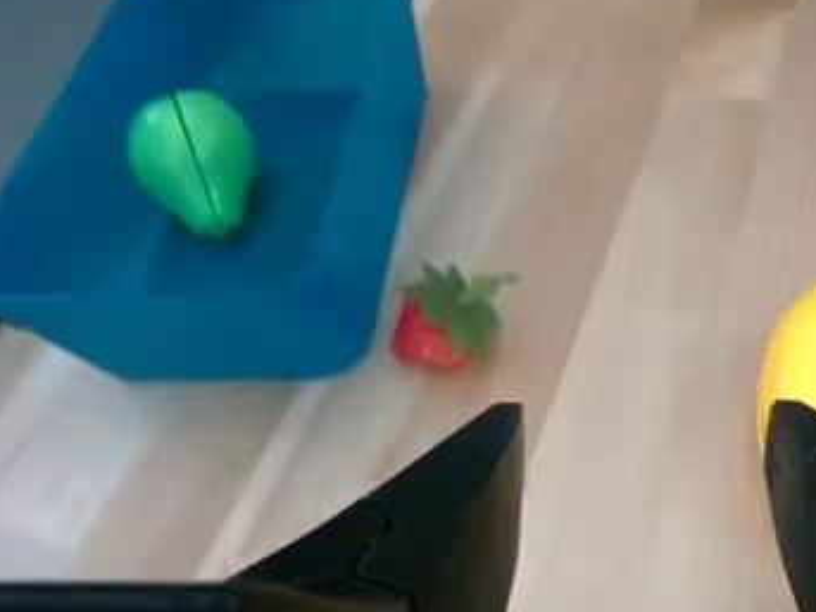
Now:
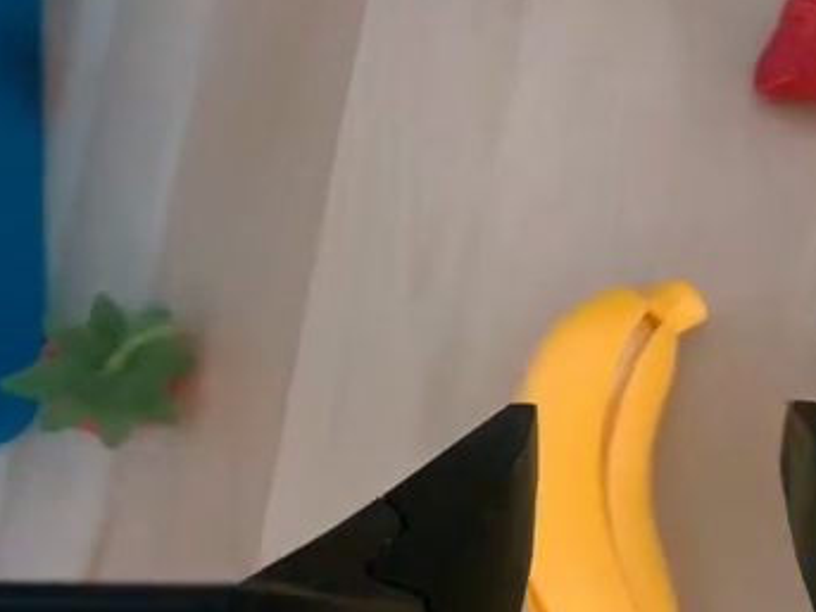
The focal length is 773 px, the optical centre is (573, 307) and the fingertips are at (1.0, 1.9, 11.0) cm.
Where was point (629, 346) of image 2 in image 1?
out of view
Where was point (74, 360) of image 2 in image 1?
[433, 297]
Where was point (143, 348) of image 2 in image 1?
[477, 301]
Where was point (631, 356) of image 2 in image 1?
out of view
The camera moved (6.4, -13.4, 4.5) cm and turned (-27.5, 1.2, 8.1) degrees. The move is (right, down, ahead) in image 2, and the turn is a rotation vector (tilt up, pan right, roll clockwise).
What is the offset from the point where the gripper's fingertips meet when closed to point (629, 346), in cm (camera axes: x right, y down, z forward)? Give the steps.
In image 1: out of view, so can't triangulate
Estimated depth ≈ 17.6 cm
Right of the camera = (x − centre x) × depth / focal length = (629 − 573) × 17.6 / 773 = 1.3 cm
Down from the camera = (y − centre y) × depth / focal length = (346 − 307) × 17.6 / 773 = 0.9 cm
Offset = (right, down, depth) − fingertips = (1.3, 0.9, 17.6) − (1.0, 1.9, 11.0) = (0.3, -1.0, 6.6) cm
If I closed now, would that point be between the fingertips? no
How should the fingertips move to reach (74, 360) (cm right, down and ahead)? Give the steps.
In image 1: (433, 297)
Lens distortion: small
With the camera's turn undone = (433, 297) rotated by (27.5, -1.2, -8.1) degrees = (368, -82)
Disparity in y = -82 − 360 = -442 px
Pixels from centre = -82 − 307 = -389 px
Depth = (focal length × move down − pixels from centre × move ahead) / disparity = (773 × (-13.4) − (-389) × 4.5) / (-442) = (-10358.2 − (-1750.5)) / (-442) = -8607.7 / (-442) = 19.5 cm
Right of the camera ≈ -12.7 cm
Down from the camera ≈ 1.4 cm
Offset = (right, down, depth) − fingertips = (-12.7, 1.4, 19.5) − (1.0, 1.9, 11.0) = (-13.7, -0.5, 8.5) cm
If I closed now, would that point be between the fingertips? no
